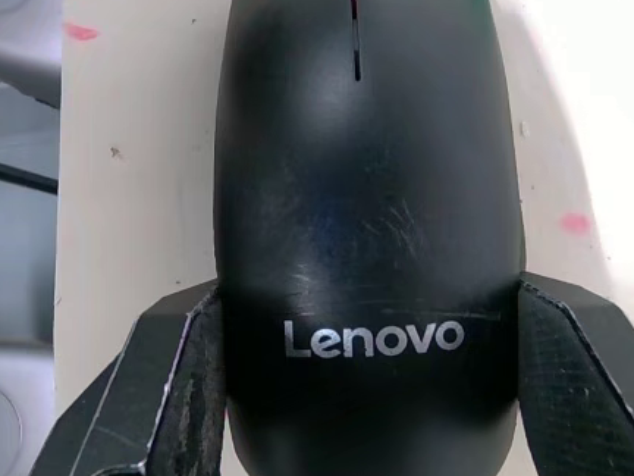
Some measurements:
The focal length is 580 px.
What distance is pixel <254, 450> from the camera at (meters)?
0.090 m
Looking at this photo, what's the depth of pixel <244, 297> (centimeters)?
9.0 cm
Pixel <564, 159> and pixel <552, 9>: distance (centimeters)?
3.6 cm
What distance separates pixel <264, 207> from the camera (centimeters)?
9.2 cm
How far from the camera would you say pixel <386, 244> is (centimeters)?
8.5 cm
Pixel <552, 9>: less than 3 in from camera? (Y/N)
N
